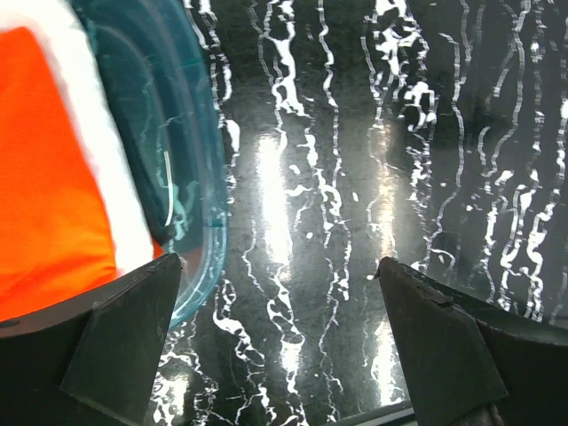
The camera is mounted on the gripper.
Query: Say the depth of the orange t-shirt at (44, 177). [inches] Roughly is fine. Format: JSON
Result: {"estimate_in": 9}
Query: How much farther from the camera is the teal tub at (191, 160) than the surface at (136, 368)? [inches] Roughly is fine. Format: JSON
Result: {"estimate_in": 7}
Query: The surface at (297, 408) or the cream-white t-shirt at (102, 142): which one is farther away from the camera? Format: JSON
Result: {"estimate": "surface at (297, 408)"}
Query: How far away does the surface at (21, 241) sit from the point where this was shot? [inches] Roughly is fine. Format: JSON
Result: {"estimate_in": 9}
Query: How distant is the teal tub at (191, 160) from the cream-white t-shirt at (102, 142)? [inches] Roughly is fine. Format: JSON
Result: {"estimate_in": 3}
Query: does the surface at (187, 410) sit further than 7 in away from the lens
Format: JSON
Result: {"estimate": true}
